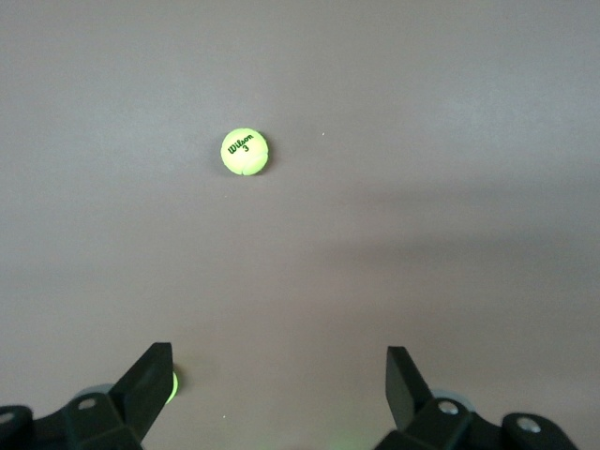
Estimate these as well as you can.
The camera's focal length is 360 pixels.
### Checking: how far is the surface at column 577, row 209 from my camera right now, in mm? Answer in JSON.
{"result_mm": 600}

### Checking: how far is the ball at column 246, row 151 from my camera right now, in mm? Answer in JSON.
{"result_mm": 511}

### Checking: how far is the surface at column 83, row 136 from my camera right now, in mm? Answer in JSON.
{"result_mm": 563}

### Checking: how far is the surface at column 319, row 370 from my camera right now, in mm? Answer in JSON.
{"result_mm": 647}

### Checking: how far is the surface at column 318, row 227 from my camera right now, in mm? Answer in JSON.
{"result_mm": 598}

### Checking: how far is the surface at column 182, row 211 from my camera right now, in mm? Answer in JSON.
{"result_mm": 588}

